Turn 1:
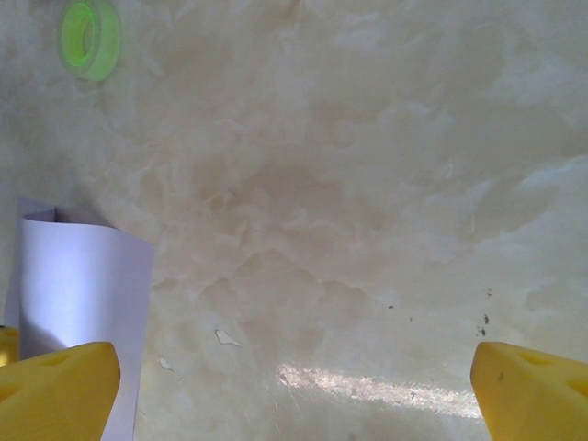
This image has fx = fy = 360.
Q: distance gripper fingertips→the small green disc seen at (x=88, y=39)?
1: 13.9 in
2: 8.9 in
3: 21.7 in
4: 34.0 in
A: 2
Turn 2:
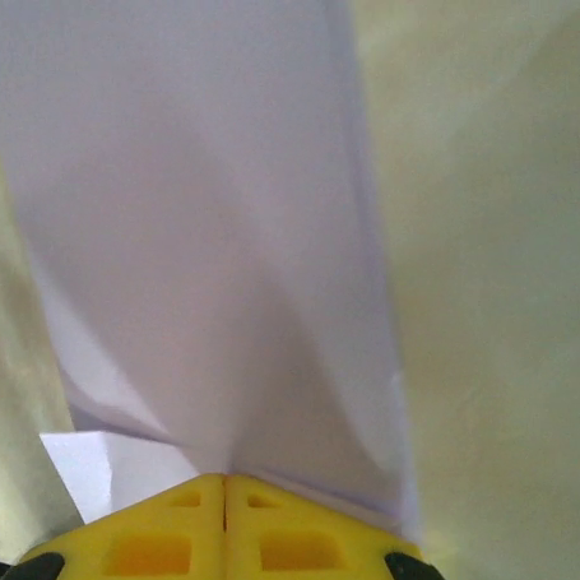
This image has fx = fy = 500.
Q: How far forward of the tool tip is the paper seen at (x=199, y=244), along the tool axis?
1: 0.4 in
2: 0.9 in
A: 1
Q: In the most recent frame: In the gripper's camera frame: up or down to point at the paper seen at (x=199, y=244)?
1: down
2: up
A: 2
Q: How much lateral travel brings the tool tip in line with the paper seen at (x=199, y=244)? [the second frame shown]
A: 0.2 in to the left
